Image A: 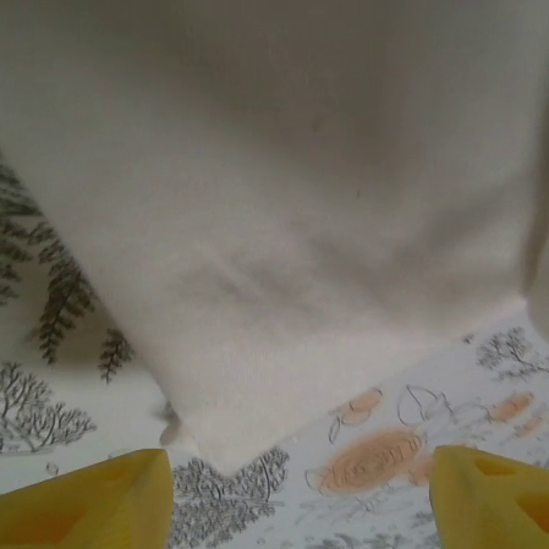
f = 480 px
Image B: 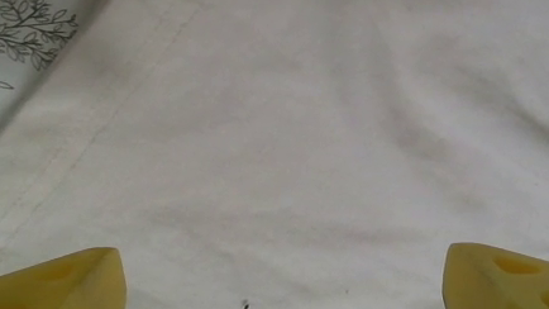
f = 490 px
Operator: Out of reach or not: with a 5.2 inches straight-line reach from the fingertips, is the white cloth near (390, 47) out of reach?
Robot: no
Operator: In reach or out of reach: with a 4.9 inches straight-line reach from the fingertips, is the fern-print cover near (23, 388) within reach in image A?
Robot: yes
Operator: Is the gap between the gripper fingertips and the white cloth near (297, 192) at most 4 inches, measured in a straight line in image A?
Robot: yes
